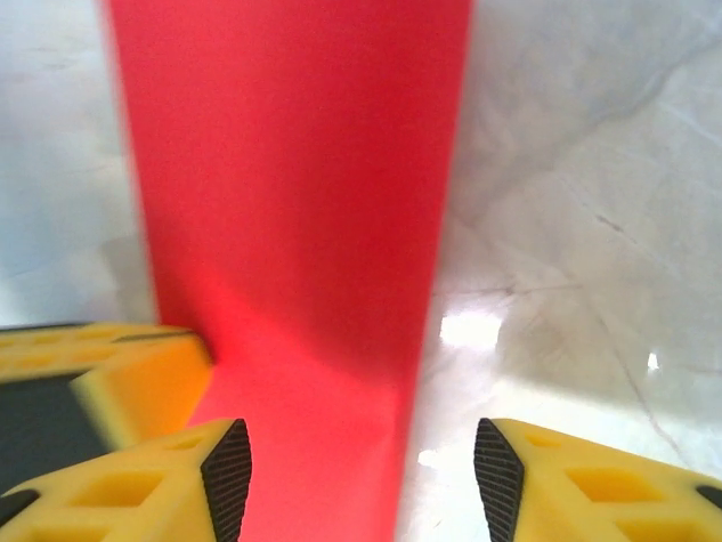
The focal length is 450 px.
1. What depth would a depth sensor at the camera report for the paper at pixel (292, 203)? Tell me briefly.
The depth of the paper at pixel (292, 203) is 105 mm.
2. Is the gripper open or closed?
Open
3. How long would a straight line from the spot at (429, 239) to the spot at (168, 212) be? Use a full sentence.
The straight-line distance between the spot at (429, 239) and the spot at (168, 212) is 72 mm.
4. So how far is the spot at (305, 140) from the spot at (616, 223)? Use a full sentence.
A straight line from the spot at (305, 140) to the spot at (616, 223) would be 64 mm long.
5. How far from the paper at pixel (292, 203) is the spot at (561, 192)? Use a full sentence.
Going straight from the spot at (561, 192) to the paper at pixel (292, 203) covers 58 mm.
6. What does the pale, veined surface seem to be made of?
Polished marble or similar stone
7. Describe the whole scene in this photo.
A long, flat red strip lies across a shiny, pale surface with grey and brown veins. Two yellow gripper fingers with dark ridged pads reach in from the bottom edge, and a blurry yellow-orange and black object is at the lower left. Bright light reflects off the glossy surface on the right.
